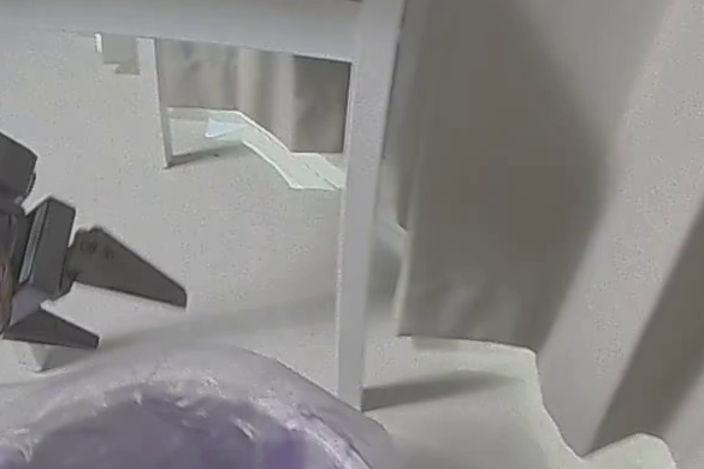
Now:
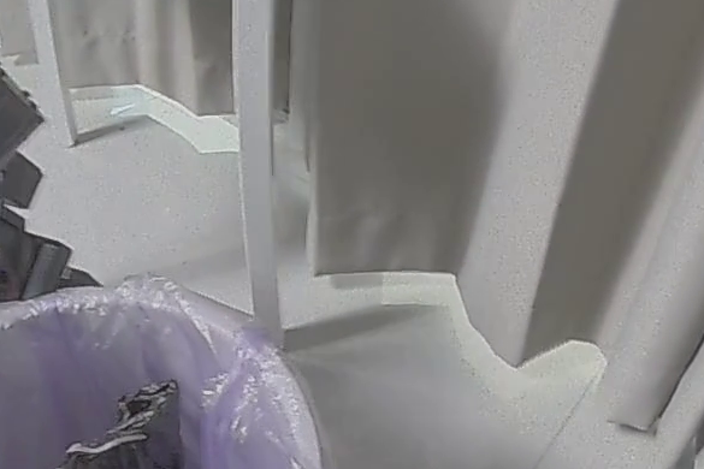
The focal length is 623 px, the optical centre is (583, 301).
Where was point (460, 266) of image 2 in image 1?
[541, 345]
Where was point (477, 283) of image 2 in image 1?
[557, 366]
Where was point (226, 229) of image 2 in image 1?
[315, 276]
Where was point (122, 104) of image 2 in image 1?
[216, 127]
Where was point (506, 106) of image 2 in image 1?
[607, 200]
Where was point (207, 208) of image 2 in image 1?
[295, 249]
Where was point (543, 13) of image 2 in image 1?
[657, 118]
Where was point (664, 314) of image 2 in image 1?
out of view
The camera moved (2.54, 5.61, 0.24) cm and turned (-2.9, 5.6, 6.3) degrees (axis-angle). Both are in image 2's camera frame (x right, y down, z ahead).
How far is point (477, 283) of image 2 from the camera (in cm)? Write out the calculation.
In image 1: (557, 366)
Lens distortion: small
With the camera's turn undone = (557, 366) rotated by (2.9, -5.6, -6.3) degrees = (502, 341)
Parallax in y = 341 - 283 = 58 px
Pixels from centre = 341 - 301 = 40 px
Depth = (focal length * move down - pixels from centre * move ahead) / parallax = (623 * 5.61 - 40 * 0.24) / 58 = (3495.03 - 9.6) / 58 = 3485.43 / 58 = 60.1 cm
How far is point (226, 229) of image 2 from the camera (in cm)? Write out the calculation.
In image 1: (315, 276)
Lens distortion: too large to triangulate
Estimated depth ≈ 66.7 cm
